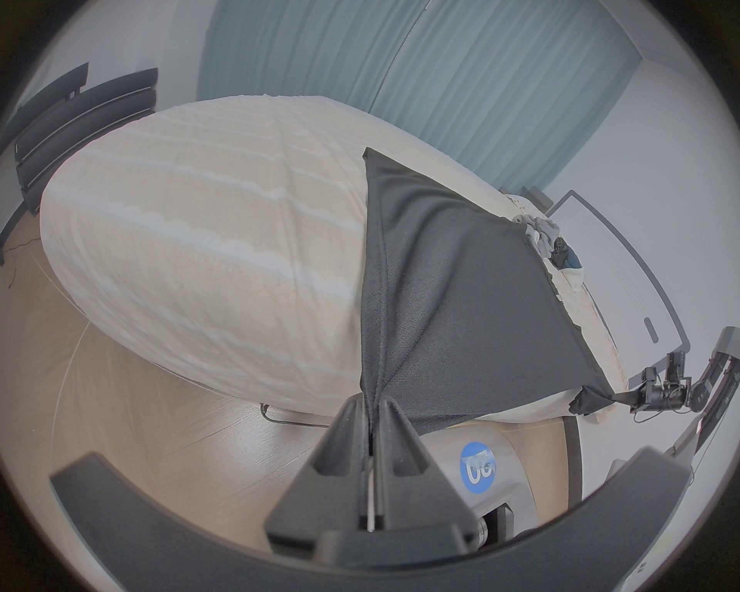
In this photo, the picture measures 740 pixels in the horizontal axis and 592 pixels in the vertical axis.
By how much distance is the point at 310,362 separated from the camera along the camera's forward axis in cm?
15.6

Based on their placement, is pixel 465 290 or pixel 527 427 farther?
pixel 527 427

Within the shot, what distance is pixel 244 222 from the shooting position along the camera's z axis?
0.139 metres

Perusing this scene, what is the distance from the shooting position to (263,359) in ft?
0.516

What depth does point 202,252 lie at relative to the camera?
0.382 ft

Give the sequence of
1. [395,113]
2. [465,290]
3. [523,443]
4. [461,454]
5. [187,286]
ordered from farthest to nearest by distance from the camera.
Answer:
[395,113] > [523,443] > [461,454] > [465,290] > [187,286]

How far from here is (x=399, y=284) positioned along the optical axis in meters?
0.173

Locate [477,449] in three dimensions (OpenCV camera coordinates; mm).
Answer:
(200, 283, 282)

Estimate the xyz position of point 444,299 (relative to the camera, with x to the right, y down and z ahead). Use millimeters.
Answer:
(76, 3, 195)

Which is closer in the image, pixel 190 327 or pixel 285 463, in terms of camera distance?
pixel 190 327

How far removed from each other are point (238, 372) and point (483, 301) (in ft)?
0.953

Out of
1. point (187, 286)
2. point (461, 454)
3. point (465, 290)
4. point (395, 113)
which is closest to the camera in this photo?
point (187, 286)

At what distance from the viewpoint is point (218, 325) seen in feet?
0.429

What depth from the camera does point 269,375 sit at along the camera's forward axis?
18.1 cm

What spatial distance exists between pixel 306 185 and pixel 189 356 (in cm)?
23.3

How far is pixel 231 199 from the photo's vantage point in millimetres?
144

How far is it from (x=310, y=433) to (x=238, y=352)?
39.6 cm

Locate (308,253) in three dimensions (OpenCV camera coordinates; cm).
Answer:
(-4.8, -3.4, 15.1)

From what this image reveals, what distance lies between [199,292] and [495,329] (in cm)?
28.9

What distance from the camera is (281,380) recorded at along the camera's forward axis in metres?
0.188

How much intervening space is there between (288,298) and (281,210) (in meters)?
0.085

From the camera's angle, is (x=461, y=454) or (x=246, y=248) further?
(x=461, y=454)

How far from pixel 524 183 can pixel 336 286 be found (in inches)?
88.26
